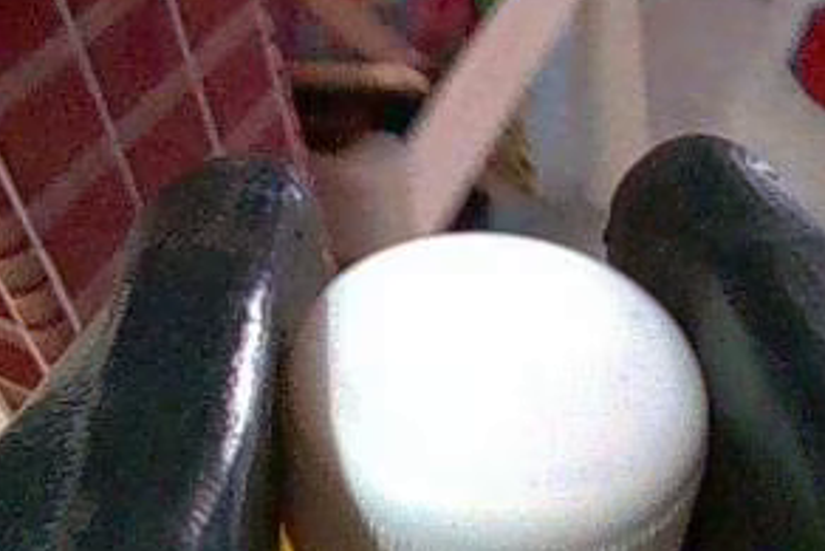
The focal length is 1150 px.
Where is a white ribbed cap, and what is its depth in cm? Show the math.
Pixel: (493, 405)
Endpoints: (289, 469), (699, 469)
Apparent span = 699 − 289 = 410 px
True span ≈ 2.5 cm
Distance from the camera = focal length × true span ÷ apparent span = 1150 × 2.5 ÷ 410 = 7.0 cm
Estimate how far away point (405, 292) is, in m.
0.078
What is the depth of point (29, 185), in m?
0.404
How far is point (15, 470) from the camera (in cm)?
6.1
